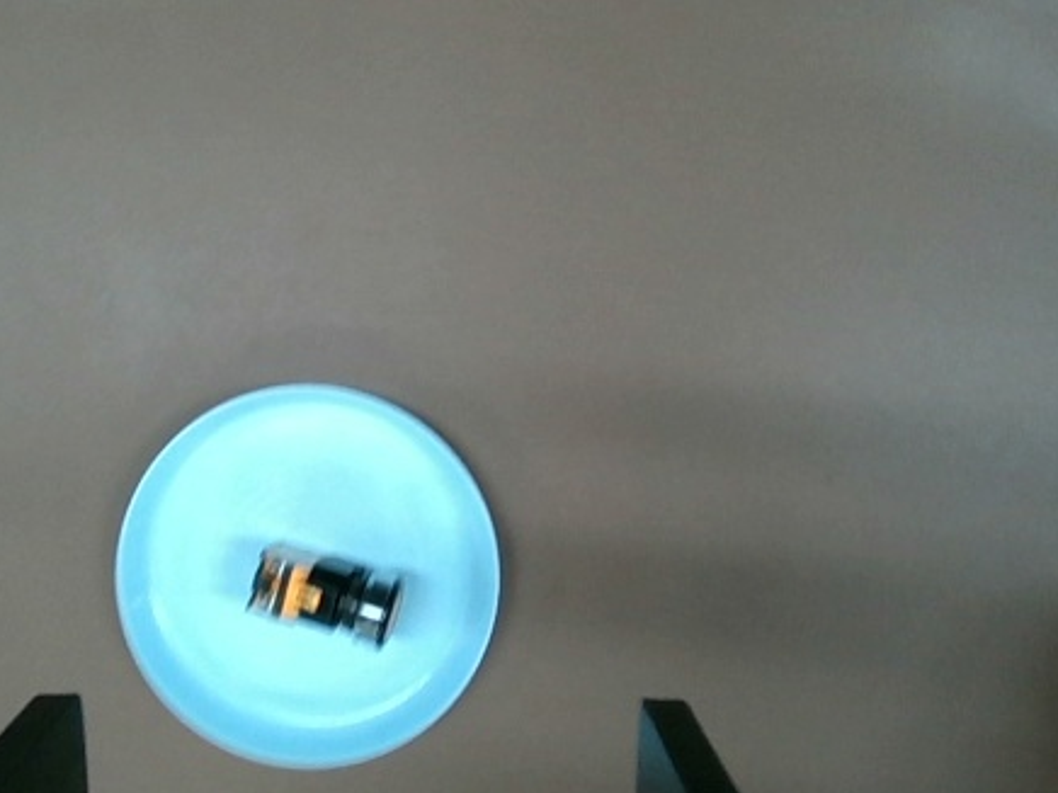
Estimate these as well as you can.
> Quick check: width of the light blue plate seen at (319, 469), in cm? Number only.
18.8
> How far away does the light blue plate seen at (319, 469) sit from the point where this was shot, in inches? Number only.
18.4
